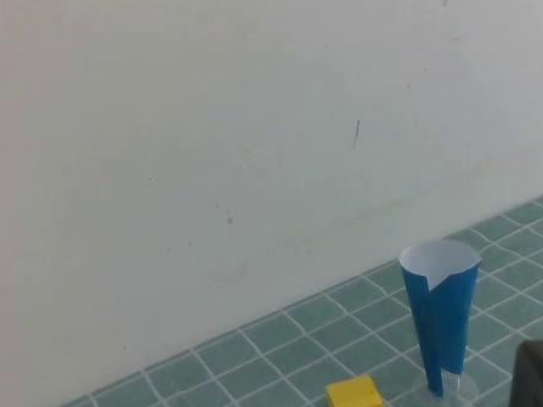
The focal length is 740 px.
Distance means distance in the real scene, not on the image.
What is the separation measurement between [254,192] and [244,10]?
170mm

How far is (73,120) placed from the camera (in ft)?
1.960

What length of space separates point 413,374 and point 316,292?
0.170m

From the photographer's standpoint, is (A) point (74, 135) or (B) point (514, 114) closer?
(A) point (74, 135)

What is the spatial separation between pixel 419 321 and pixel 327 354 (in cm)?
14.9

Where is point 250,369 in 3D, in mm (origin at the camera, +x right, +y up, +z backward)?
(-19, -156, -689)

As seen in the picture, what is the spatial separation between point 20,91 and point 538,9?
1.841 ft

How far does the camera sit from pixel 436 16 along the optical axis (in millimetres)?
749

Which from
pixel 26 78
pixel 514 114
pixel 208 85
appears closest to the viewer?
pixel 26 78

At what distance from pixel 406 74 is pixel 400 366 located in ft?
0.963

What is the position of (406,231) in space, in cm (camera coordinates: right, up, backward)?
(15.2, -3.2, -82.9)

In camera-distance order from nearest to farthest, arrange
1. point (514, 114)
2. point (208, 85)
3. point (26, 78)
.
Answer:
point (26, 78) → point (208, 85) → point (514, 114)

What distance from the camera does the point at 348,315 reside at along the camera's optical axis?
0.752 meters

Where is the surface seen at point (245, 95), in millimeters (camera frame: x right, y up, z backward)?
(-23, 98, -667)

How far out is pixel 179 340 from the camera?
0.721 m

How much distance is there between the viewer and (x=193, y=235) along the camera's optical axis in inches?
27.15

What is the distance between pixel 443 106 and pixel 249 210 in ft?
0.817

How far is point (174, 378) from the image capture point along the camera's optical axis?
693 millimetres

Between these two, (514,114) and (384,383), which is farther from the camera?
(514,114)

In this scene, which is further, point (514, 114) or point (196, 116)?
point (514, 114)

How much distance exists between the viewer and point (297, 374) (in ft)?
2.212

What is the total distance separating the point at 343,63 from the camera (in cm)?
71.0

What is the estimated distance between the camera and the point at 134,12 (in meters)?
0.593
